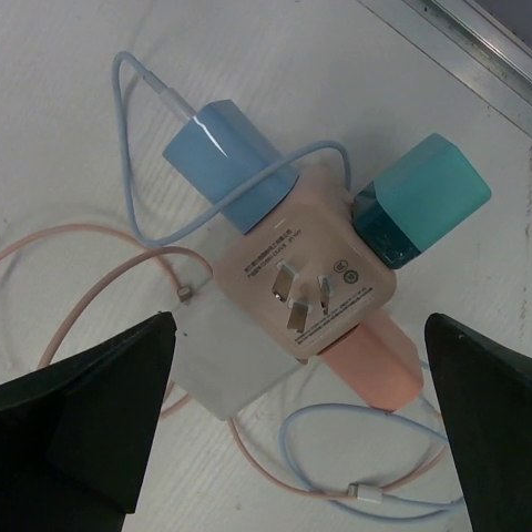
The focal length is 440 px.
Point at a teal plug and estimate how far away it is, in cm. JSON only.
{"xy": [431, 188], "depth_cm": 15.0}
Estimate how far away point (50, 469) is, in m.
0.078
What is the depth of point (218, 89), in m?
0.207
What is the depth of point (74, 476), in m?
0.086
